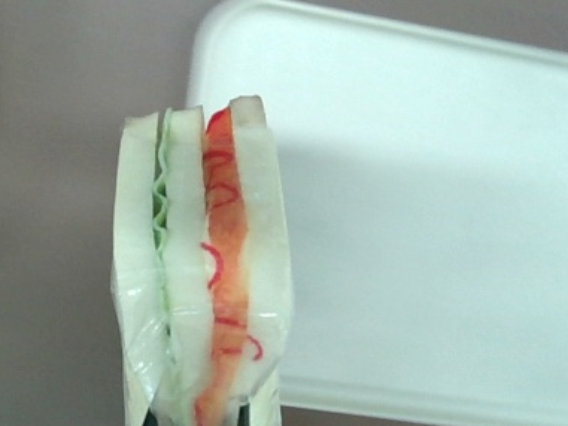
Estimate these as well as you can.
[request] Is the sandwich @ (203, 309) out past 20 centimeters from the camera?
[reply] no
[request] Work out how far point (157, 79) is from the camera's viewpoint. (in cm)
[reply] about 34.5 centimeters
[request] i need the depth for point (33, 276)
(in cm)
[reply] about 37.5 centimeters
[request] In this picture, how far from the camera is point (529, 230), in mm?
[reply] about 395 millimeters
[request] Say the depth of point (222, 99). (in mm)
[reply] about 349 millimeters
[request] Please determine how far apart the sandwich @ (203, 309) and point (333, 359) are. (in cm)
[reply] about 29.1 centimeters
